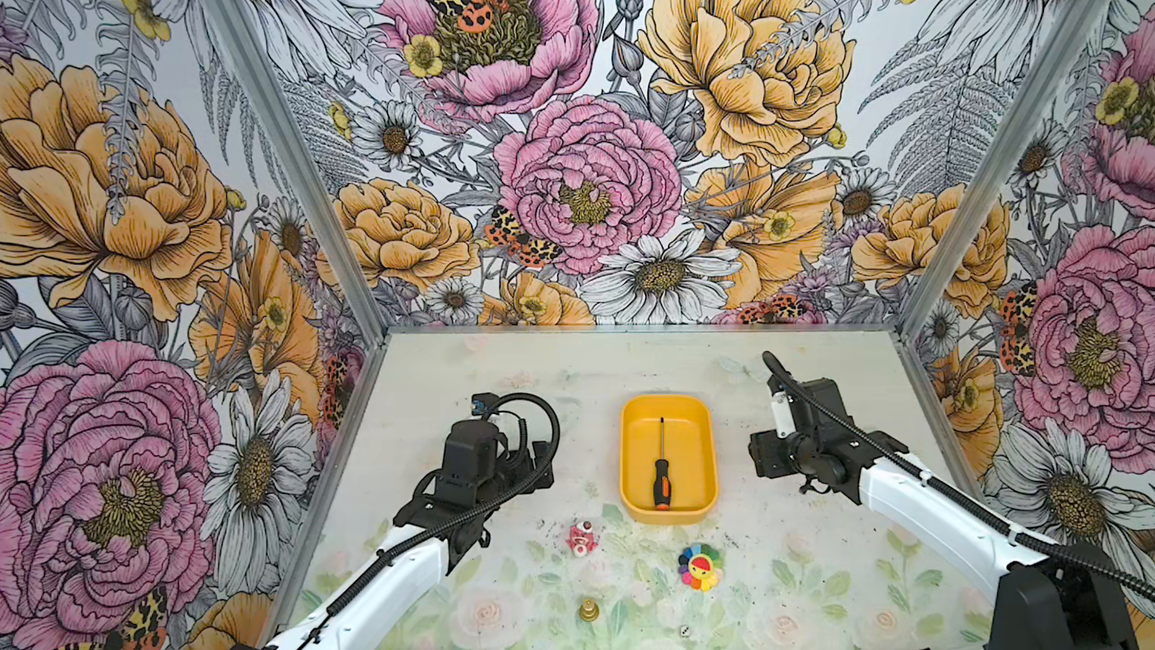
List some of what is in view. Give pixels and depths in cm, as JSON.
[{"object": "small pink toy", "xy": [582, 541], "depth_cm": 88.0}, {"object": "multicolour round toy", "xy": [700, 565], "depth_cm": 88.0}]
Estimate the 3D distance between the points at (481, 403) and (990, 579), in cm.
59.1
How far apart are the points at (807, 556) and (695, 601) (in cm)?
20.4
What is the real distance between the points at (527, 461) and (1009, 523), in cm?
54.6
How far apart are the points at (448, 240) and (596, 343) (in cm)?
36.7
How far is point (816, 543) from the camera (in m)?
0.934
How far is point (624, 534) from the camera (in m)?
0.931
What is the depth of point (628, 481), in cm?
98.9
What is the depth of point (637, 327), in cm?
128.8
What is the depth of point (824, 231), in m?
1.097
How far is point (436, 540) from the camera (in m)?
0.574
